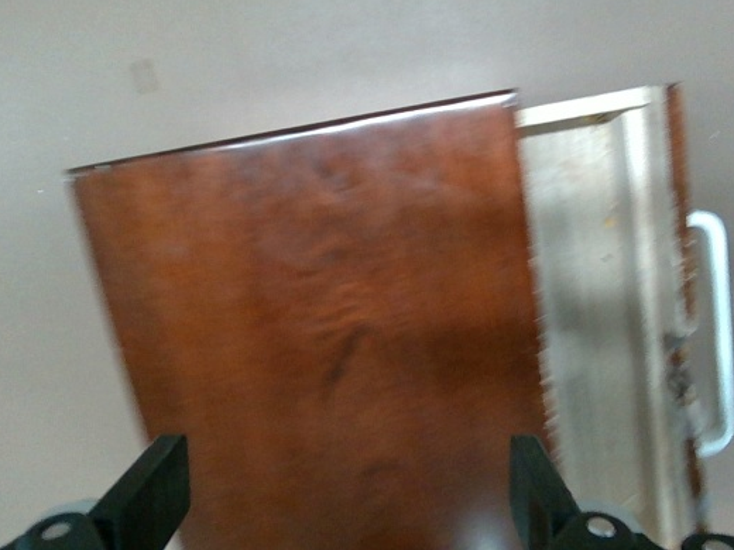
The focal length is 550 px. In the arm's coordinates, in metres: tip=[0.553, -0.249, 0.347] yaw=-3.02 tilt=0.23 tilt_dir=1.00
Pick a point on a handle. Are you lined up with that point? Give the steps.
Handle: pixel (707, 222)
Going straight down, the gripper lands at: (402, 286)
Gap right in the picture ≈ 0.243 m
Gap up in the picture ≈ -0.008 m, ignoring height (the point only appears above the landing spot because of the viewpoint)
Picture right, in the arm's axes = (cos(yaw), sin(yaw)) = (cos(-3.02), sin(-3.02)) = (-0.993, -0.121)
Picture up, in the arm's axes = (-sin(yaw), cos(yaw)) = (0.121, -0.993)
Move = gap right * picture right + gap up * picture up = 0.243 * (-0.993, -0.121) + (-0.008) * (0.121, -0.993) = (-0.242, -0.021) m
Target = tip + move = (0.553, -0.249) + (-0.242, -0.021) = (0.311, -0.270) m
Length of the move = sqrt((-0.242)^2 + (-0.021)^2) = 0.243 m
Lined up (within 0.02 m)? 0.243 >= 0.02, so no
